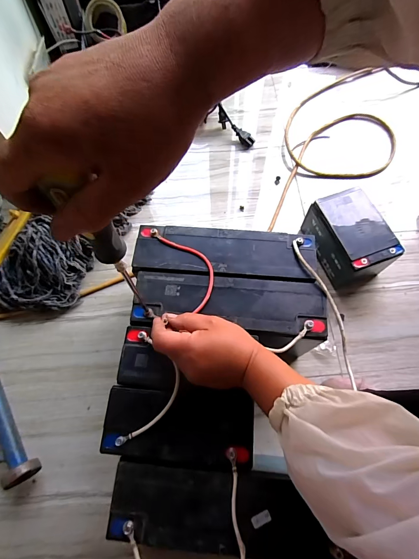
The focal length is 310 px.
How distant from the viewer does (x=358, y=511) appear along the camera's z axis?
207 mm

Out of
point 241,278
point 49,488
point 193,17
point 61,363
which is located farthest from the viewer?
point 61,363

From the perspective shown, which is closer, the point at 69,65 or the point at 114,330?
the point at 69,65

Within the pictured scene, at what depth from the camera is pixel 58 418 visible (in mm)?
519

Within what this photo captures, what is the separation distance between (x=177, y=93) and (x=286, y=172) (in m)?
0.602

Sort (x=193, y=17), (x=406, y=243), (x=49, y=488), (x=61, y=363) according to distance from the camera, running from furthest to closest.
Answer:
(x=406, y=243) → (x=61, y=363) → (x=49, y=488) → (x=193, y=17)

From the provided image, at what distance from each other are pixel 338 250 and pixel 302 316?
19.7 cm

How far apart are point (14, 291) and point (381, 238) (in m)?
0.668

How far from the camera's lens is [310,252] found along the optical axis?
17.29 inches

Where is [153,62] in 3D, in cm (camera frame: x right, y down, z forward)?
(-2.7, -10.4, 14.7)

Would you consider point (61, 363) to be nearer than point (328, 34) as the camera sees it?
No

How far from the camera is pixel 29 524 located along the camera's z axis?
1.515 feet

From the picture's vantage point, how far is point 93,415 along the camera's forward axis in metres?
0.516

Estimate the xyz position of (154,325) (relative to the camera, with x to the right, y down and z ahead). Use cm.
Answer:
(-6.3, 5.3, 35.0)

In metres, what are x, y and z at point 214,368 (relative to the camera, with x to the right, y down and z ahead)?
(0.005, 0.093, 0.322)

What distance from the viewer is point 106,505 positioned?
471mm

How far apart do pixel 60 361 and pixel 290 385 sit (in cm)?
44.1

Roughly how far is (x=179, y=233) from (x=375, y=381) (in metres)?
0.414

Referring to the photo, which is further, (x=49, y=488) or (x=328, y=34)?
(x=49, y=488)

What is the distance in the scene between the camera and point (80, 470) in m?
0.489

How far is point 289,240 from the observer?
44.7cm

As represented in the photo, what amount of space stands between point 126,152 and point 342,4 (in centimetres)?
12.5

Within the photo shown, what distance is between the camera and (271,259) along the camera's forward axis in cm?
43.7
